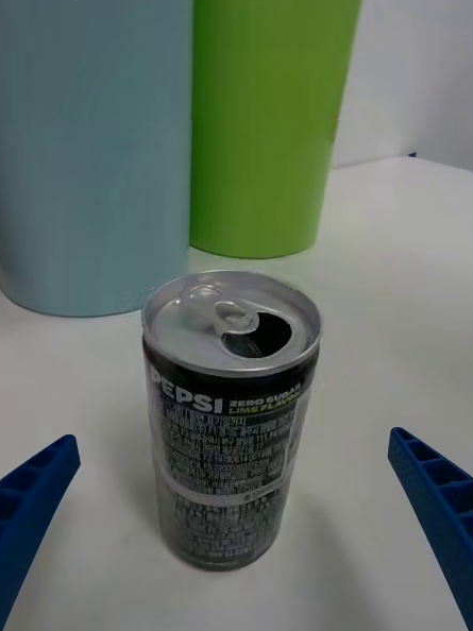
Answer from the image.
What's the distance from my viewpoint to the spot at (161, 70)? 9.3 inches
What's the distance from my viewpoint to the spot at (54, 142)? 9.1 inches
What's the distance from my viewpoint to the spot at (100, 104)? 8.9 inches
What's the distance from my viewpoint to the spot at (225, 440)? 4.5 inches
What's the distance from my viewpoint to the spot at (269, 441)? 4.7 inches
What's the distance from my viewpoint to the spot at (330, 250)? 16.4 inches
